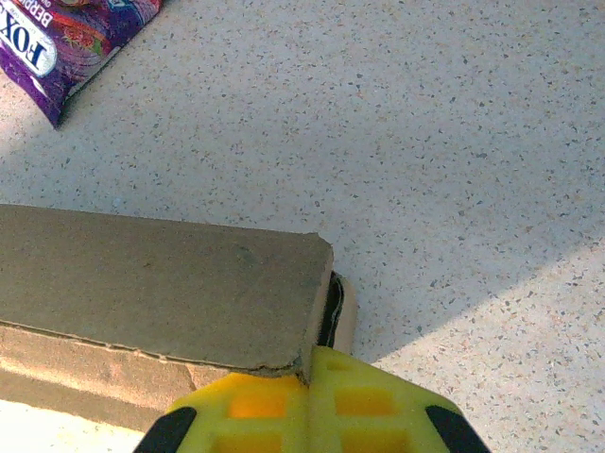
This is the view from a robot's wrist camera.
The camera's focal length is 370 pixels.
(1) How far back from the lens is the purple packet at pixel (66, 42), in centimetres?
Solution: around 30.1 cm
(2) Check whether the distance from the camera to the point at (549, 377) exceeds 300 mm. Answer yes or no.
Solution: no
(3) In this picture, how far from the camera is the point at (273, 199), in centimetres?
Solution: around 27.9 cm
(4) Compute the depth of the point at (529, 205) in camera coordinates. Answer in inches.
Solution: around 9.7 in
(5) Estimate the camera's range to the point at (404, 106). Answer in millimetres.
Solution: around 274 mm
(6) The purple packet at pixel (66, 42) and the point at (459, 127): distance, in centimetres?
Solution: around 31.9 cm
